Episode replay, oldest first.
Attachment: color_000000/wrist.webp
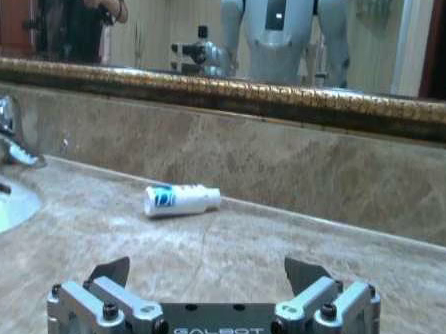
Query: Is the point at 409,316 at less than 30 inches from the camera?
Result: yep
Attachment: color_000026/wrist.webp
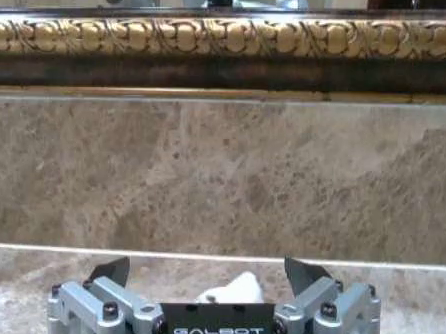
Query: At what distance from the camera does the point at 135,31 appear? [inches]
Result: 10.1 inches
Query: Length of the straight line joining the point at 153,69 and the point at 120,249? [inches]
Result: 5.5 inches
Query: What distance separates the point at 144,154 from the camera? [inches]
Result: 11.6 inches
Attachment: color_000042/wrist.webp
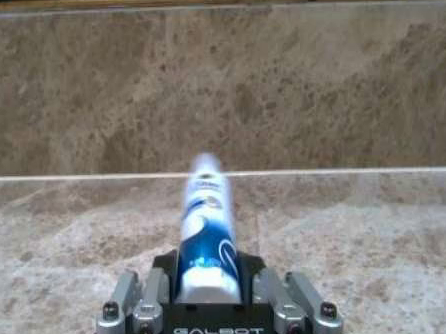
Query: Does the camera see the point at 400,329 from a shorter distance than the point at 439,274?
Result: yep
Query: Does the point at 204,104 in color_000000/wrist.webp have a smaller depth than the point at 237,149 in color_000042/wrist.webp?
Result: nope
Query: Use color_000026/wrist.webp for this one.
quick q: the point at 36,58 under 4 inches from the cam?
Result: nope
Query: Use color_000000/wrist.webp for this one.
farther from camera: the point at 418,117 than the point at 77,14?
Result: nope
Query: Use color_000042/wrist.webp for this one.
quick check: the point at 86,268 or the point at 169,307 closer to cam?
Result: the point at 169,307
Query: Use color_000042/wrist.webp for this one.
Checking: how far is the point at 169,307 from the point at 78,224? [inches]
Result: 6.5 inches
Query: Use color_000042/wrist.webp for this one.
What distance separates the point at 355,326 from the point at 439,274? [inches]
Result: 3.1 inches
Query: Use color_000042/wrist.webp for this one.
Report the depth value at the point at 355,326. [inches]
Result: 8.1 inches
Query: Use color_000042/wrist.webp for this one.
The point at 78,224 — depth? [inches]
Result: 10.5 inches
